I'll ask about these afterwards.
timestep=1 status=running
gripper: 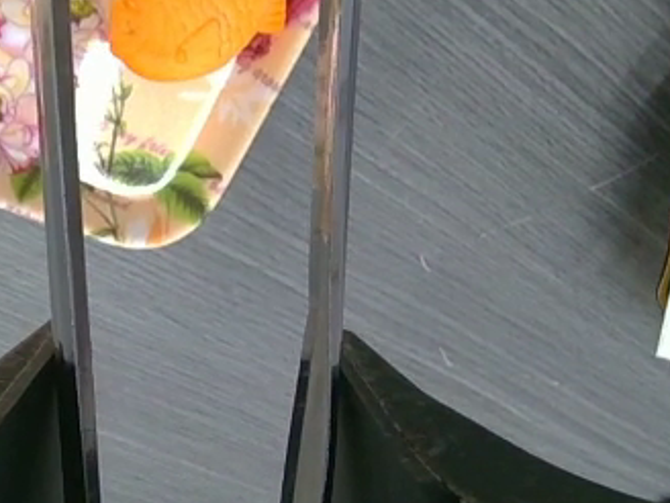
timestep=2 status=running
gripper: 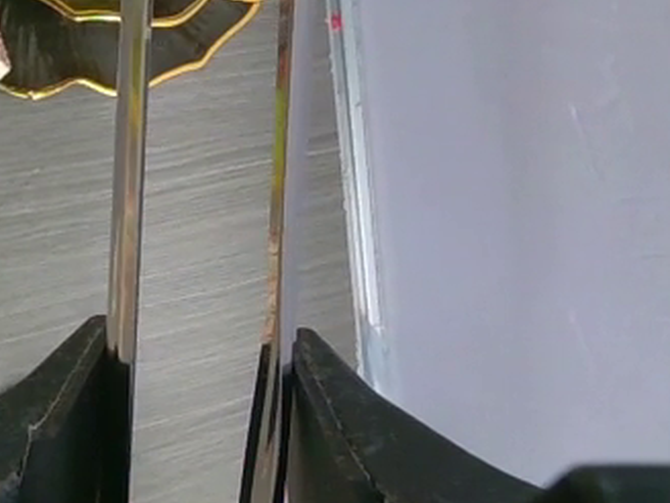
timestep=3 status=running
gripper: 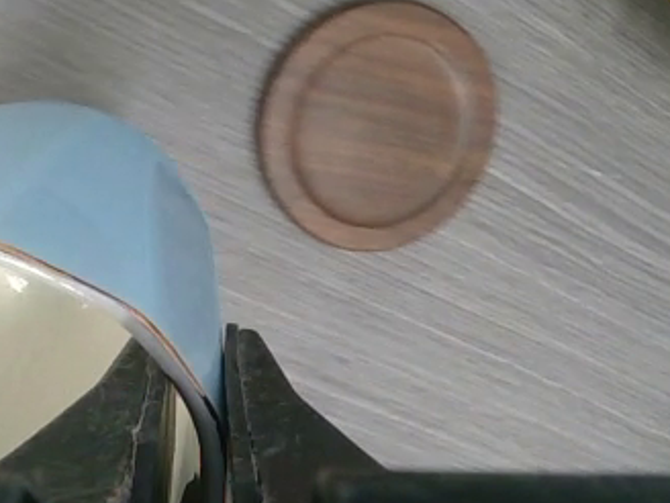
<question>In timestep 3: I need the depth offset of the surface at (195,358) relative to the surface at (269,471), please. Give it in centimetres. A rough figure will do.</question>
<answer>3</answer>
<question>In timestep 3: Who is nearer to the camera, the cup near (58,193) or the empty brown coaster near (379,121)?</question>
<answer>cup</answer>
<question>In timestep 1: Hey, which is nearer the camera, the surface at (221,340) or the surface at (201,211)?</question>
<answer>surface at (201,211)</answer>
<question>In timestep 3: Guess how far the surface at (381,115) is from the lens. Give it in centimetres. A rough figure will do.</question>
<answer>28</answer>
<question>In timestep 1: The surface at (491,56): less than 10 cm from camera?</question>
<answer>no</answer>
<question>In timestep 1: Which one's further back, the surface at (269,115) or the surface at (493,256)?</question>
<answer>surface at (493,256)</answer>
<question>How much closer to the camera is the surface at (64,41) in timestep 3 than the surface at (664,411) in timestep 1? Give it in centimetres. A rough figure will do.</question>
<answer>15</answer>
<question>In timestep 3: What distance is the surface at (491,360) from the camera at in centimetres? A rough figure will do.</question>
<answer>34</answer>
